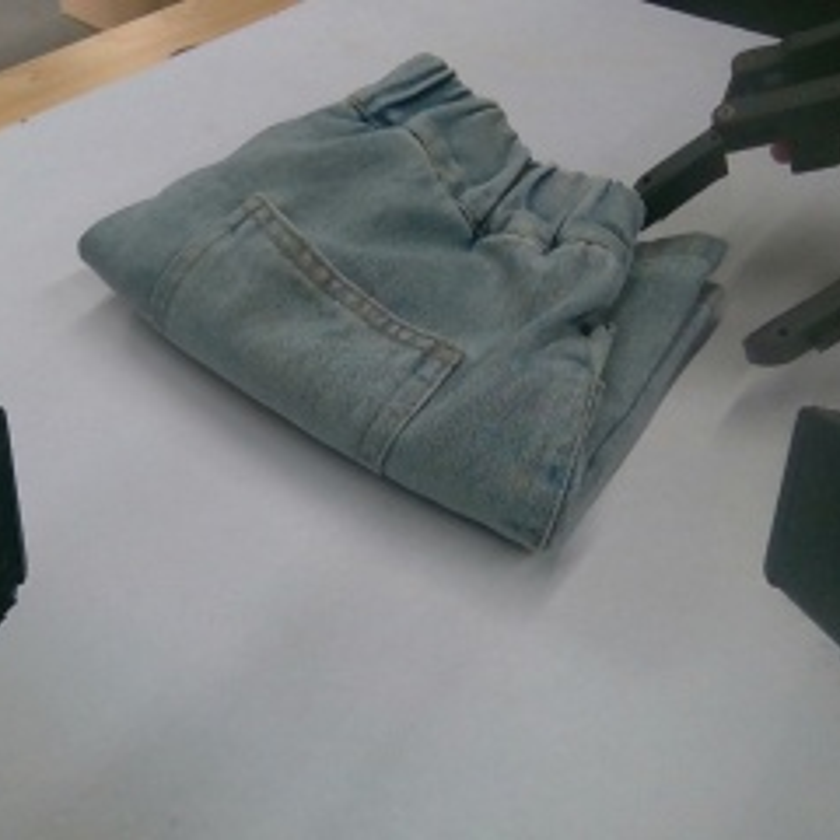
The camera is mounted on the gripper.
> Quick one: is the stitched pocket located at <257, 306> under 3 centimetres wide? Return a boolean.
false
